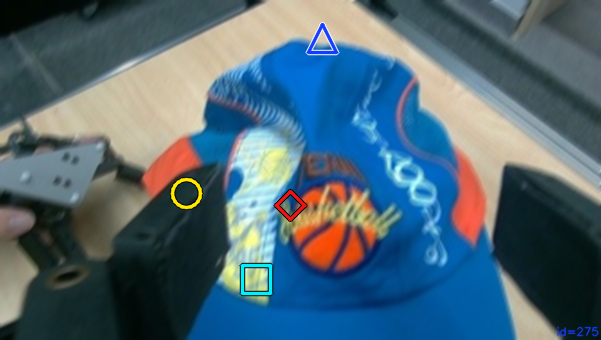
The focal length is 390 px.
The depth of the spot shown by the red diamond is 5.4 inches.
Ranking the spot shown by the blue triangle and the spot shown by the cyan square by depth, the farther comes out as the spot shown by the blue triangle.
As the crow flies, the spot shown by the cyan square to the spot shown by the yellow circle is 2.9 inches.
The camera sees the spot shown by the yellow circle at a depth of 3.2 inches.
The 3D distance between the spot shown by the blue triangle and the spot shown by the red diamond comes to 18.5 inches.
